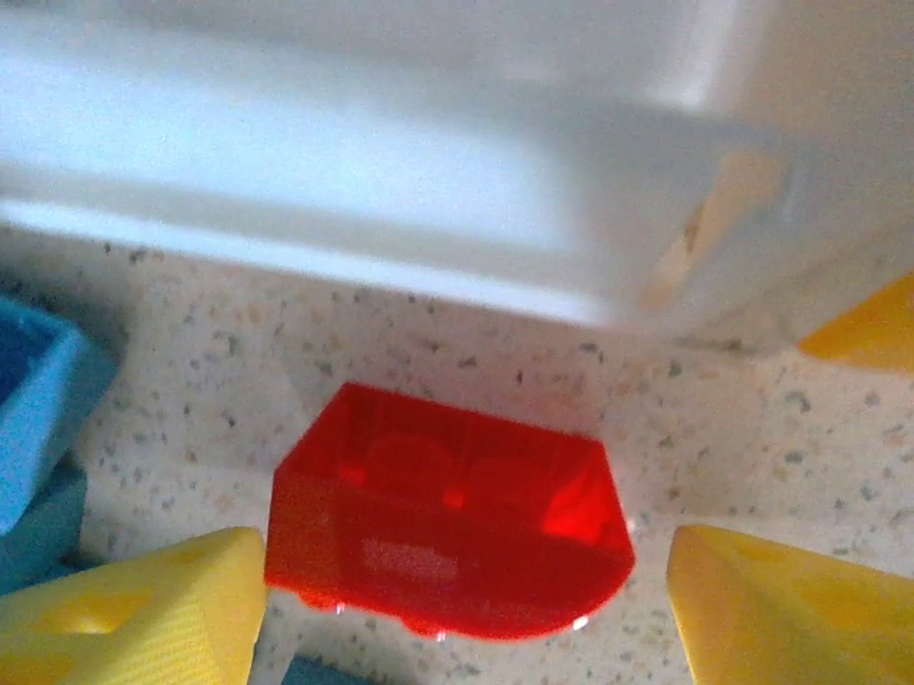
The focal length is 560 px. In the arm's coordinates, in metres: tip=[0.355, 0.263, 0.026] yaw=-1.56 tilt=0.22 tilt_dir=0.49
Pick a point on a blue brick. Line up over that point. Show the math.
Blue brick: at (54, 374)
Where the gripper would land: (467, 555)
Error right in the image ~ -0.065 m
Error up in the image ~ 0.033 m
Image right, in the arm's axes = (cos(yaw), sin(yaw)) = (cos(-1.56), sin(-1.56)) = (0.011, -1.000)
Image up, in the arm's axes = (-sin(yaw), cos(yaw)) = (1.000, 0.011)
Move = error right * image right + error up * image up = -0.065 * (0.011, -1.000) + 0.033 * (1.000, 0.011) = (0.032, 0.065) m
New position = tip + move = (0.355, 0.263) + (0.032, 0.065) = (0.387, 0.328) m
Distance to move = sqrt(0.032**2 + 0.065**2) = 0.072 m
Lined up before moving (within 0.02 m)? 0.072 >= 0.02, so no
